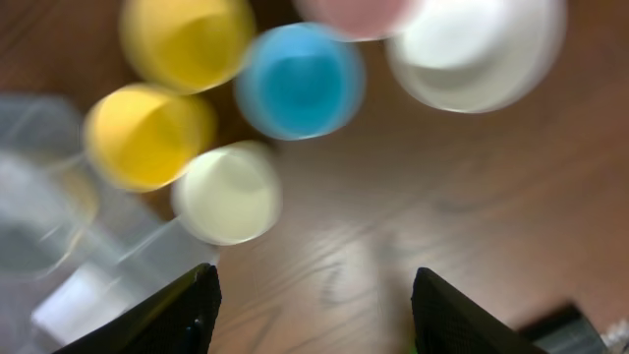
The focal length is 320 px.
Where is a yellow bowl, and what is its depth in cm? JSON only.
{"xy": [149, 128], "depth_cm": 25.0}
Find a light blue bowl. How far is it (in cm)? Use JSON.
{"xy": [300, 84], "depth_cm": 24.7}
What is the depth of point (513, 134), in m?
0.305
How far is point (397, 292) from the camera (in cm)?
36.4
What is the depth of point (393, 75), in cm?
29.2
